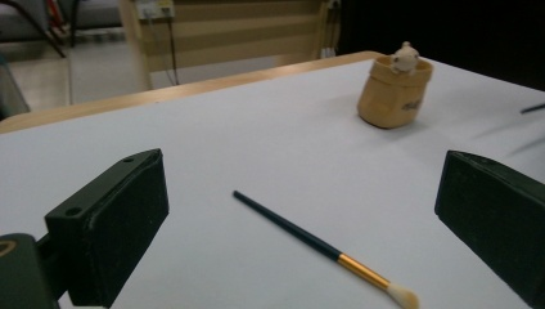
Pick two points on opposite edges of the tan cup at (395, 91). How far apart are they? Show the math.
True size ≈ 7.3 cm
Edges: (366, 82), (421, 100)
Apparent size = √((421 − 366)² + (100 − 82)²) = 58 px
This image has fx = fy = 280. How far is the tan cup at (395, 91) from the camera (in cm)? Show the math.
Distance = focal length × true size / apparent size = 280 × 7.3 / 58 = 35.2 cm
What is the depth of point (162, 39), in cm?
146.8
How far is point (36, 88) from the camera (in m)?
2.071
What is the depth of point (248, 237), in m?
0.218
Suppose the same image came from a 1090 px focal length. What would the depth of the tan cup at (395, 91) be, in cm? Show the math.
Distance = focal length × true size / apparent size = 1090 × 7.3 / 58 = 137.2 cm
